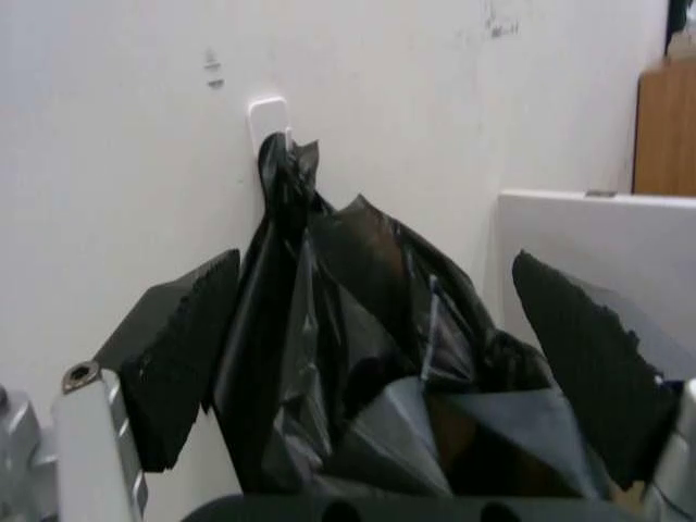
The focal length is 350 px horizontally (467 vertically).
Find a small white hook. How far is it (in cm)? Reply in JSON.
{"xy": [268, 112], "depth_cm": 40.2}
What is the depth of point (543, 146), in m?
0.867
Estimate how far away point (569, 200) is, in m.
0.625
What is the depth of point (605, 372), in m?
0.085
